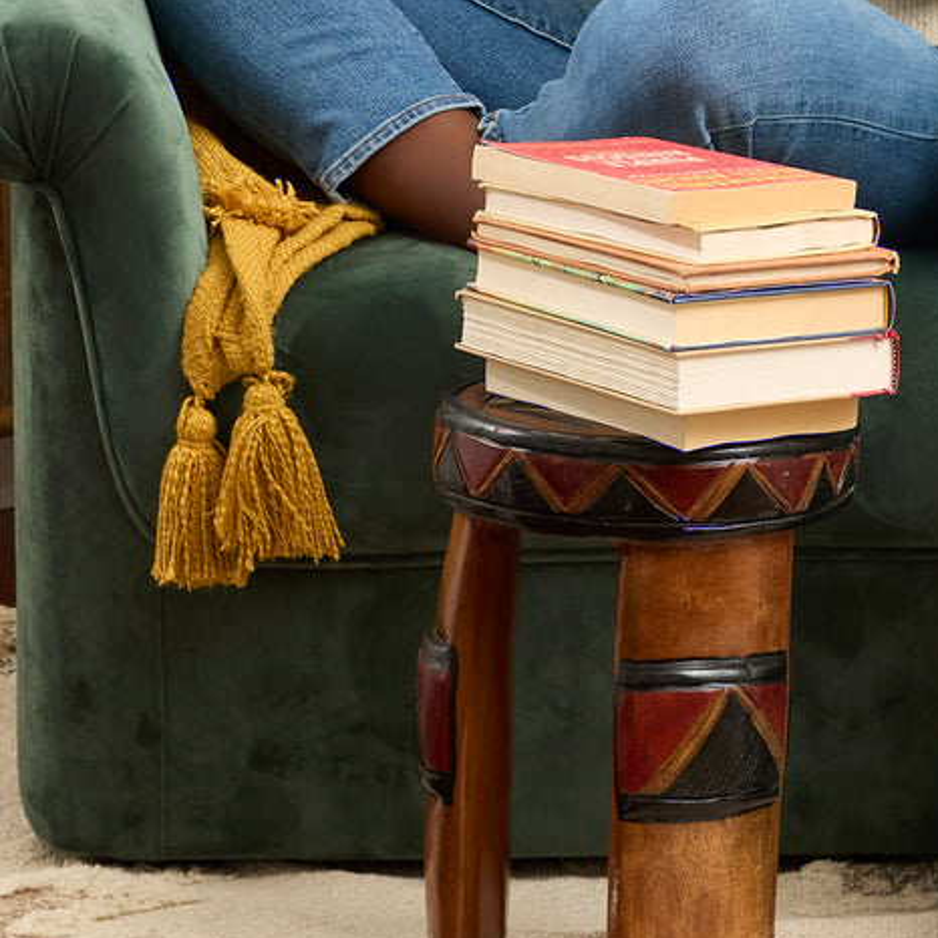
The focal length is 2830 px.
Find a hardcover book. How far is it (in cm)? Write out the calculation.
Position in the image: (681, 367)
Edges: (463, 339), (894, 383)
Size in the image = sqrt((894 - 463)^2 + (383 - 339)^2) = 433 px
True size: about 22.8 cm
Distance from the camera = focal length * true size / size in the image = 2830 * 22.8 / 433 = 149.0 cm
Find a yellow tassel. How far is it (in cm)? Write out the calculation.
Position in the image: (272, 484)
Edges: (260, 377), (280, 556)
Size in the image = sqrt((280 - 260)^2 + (556 - 377)^2) = 180 px
True size: about 11.2 cm
Distance from the camera = focal length * true size / size in the image = 2830 * 11.2 / 180 = 176.1 cm
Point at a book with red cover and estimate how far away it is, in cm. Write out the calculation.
Position in the image: (663, 182)
Edges: (474, 162), (852, 202)
Size in the image = sqrt((852 - 474)^2 + (202 - 162)^2) = 380 px
True size: about 19.9 cm
Distance from the camera = focal length * true size / size in the image = 2830 * 19.9 / 380 = 148.2 cm
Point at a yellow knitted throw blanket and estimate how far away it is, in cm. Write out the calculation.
Position in the image: (228, 351)
Edges: (228, 584), (260, 178)
Size in the image = sqrt((260 - 228)^2 + (584 - 178)^2) = 407 px
True size: about 25.4 cm
Distance from the camera = focal length * true size / size in the image = 2830 * 25.4 / 407 = 176.6 cm
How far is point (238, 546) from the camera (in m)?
1.759
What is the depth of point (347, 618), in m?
1.842
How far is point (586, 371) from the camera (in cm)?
149.7
